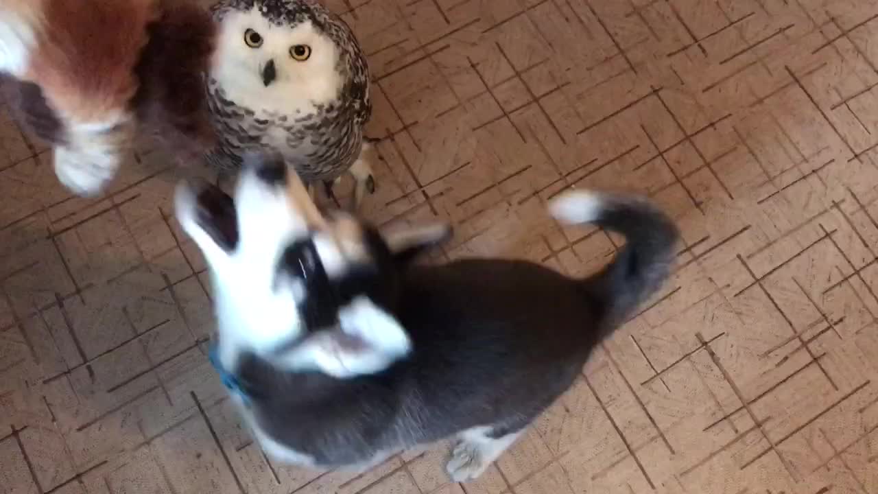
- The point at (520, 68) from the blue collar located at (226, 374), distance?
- 0.60 meters
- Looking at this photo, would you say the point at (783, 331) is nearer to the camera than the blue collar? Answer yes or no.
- no
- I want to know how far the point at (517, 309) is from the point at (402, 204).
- 0.35 meters
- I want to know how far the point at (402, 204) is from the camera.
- 1.39 meters
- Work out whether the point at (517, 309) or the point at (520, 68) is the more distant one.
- the point at (520, 68)
